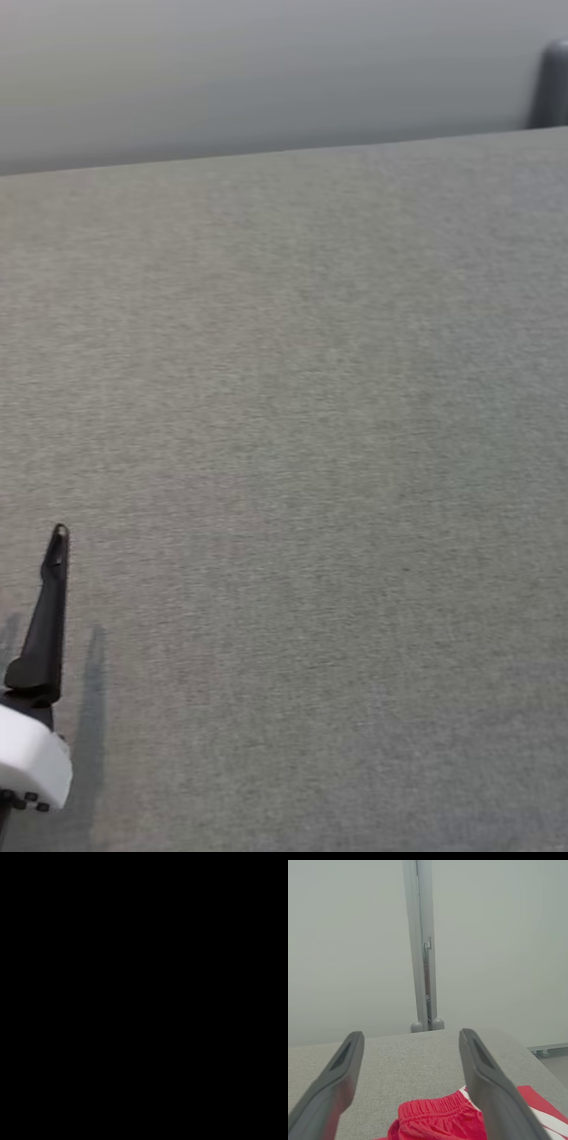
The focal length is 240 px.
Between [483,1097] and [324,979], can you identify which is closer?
[483,1097]

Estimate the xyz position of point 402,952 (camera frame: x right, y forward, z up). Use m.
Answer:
(-0.074, 0.665, 0.134)

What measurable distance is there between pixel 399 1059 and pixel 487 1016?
49.7 centimetres

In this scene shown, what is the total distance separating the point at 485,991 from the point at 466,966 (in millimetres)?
107

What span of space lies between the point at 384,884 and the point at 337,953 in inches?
8.59

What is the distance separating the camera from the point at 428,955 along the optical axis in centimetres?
68.0

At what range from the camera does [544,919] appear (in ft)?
2.174

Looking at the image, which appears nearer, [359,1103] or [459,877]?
[359,1103]

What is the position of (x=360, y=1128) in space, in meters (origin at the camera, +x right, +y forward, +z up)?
(-0.076, 0.262, -0.144)

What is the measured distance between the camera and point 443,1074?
1.097 feet

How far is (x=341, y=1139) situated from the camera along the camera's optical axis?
0.252 m

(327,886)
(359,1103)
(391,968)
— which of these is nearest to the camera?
(359,1103)

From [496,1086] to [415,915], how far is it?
23.75 inches

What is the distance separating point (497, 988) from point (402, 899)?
38.5 centimetres

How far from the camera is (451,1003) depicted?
76.7cm

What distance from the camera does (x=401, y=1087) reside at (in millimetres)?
315

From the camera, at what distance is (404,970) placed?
0.691 metres

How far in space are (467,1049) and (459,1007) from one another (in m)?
0.691

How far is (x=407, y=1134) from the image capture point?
0.633 ft

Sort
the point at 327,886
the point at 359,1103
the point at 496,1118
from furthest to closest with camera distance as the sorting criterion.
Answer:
the point at 327,886, the point at 359,1103, the point at 496,1118

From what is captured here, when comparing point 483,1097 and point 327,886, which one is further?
point 327,886

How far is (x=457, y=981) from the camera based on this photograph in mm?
733

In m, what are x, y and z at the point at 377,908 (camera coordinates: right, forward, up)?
(-0.131, 0.601, 0.238)
